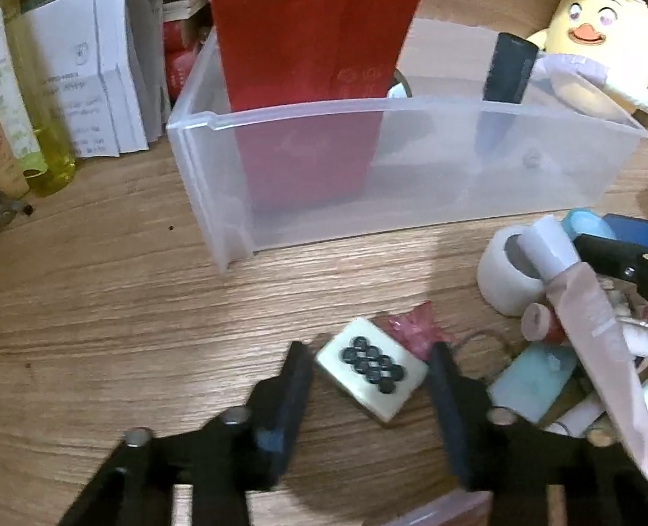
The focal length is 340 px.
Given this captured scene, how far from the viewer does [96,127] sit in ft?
0.650

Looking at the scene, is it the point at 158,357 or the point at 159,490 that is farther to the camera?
the point at 158,357

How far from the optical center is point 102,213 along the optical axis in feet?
0.607

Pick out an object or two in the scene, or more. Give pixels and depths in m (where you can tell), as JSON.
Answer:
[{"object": "white cup", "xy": [509, 274], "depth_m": 0.127}, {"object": "clear plastic bin", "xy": [404, 174]}, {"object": "white mahjong tile", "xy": [370, 371], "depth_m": 0.111}]

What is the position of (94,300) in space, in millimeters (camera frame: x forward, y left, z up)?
(147, 120, -18)

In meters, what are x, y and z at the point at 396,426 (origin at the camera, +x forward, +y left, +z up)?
(0.113, -0.025, -0.061)

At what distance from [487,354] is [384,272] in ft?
0.197

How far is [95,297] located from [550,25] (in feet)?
1.690

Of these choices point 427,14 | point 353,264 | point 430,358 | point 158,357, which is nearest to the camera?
point 430,358

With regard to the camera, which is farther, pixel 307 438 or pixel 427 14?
pixel 427 14

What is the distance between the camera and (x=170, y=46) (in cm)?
21.0

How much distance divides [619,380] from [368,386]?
98 mm

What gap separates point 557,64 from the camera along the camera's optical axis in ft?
0.814

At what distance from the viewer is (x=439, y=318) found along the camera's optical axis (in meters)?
0.140

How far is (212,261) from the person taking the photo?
0.529ft

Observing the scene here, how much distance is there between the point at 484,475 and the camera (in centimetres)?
5.7

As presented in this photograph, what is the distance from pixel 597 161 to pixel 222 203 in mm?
203

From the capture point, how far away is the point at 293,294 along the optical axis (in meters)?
0.150
